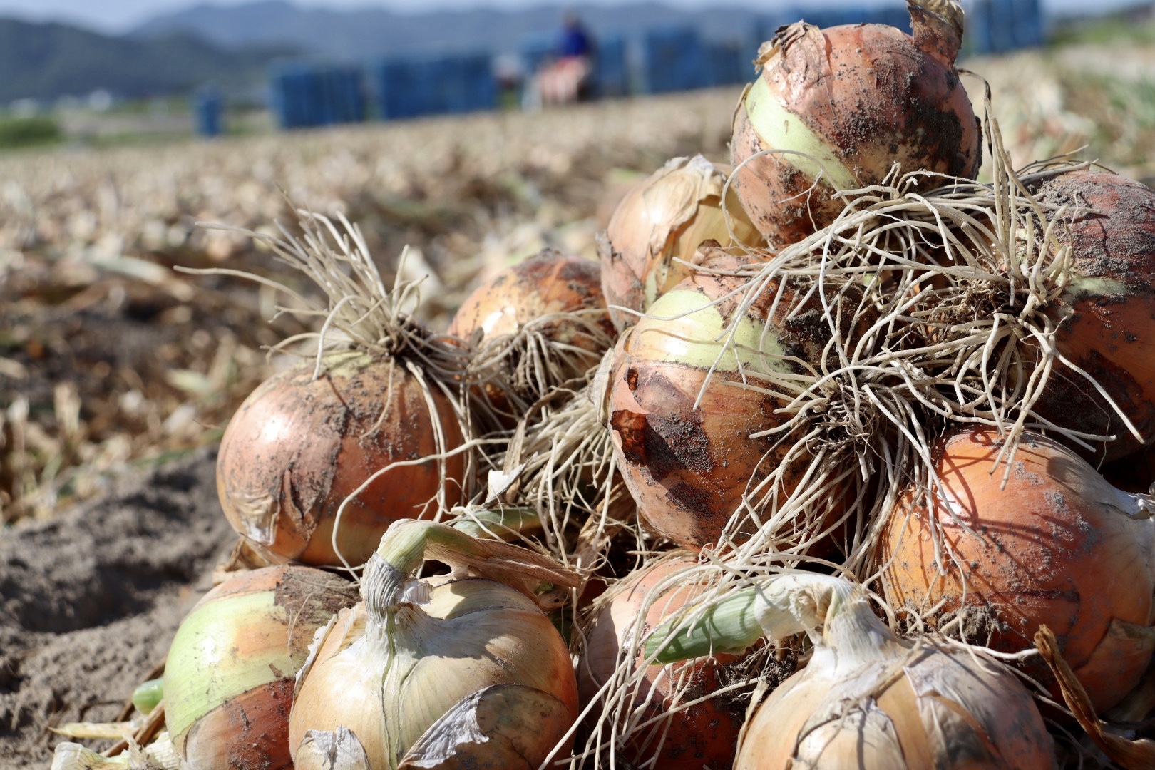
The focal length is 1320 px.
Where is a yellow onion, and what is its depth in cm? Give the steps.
Position in the image: (729, 410)
Opposite edges: (662, 535), (736, 262)
Apparent size = sqrt((736 - 662)**2 + (535 - 262)**2) = 283 px
Physical size ~ 9.5 cm
Distance from the camera = focal length * physical size / apparent size = 1320 * 9.5 / 283 = 44.3 cm
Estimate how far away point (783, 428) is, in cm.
43.5
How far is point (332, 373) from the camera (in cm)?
53.2
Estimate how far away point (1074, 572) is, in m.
0.40
